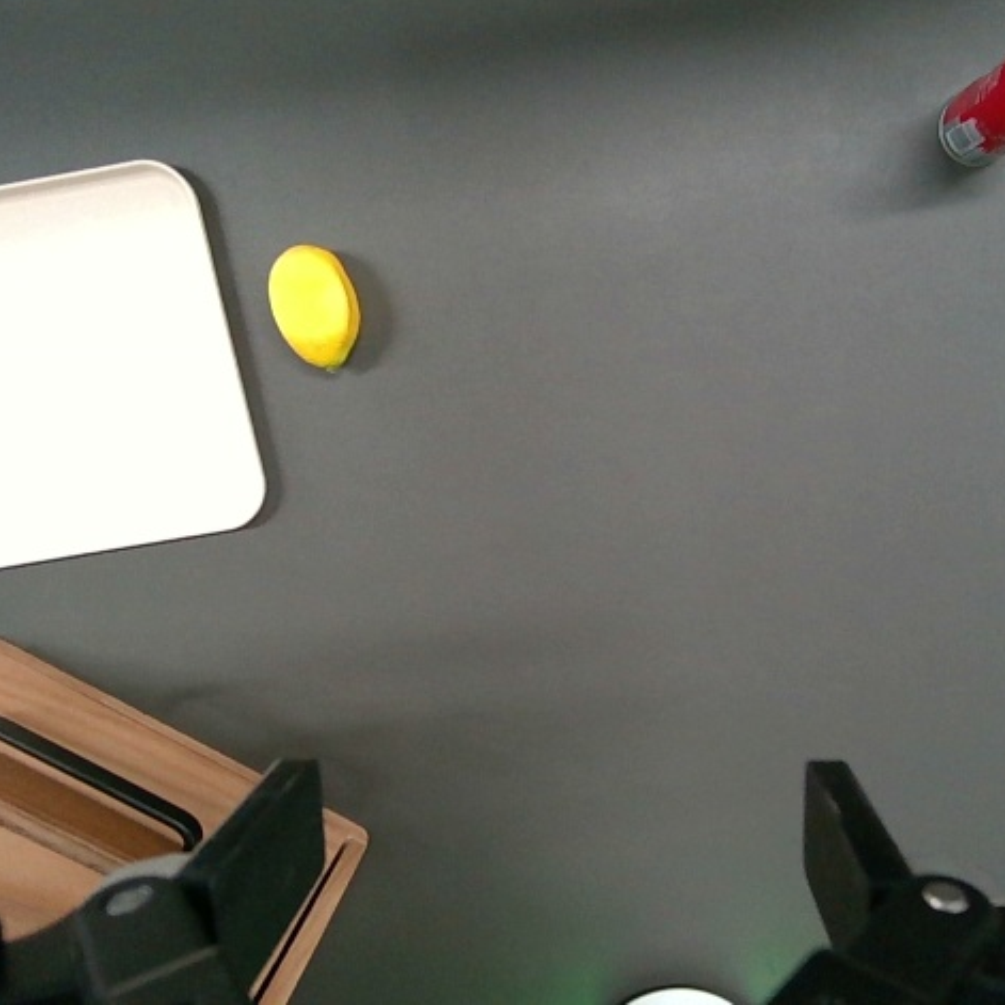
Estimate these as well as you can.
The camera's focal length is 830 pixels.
How about the lemon at 312,299, does it exceed 10 cm across? Answer: nope
Sanity check: how long is the lemon at 312,299 really in cm? No need to be exact. Answer: approximately 8 cm
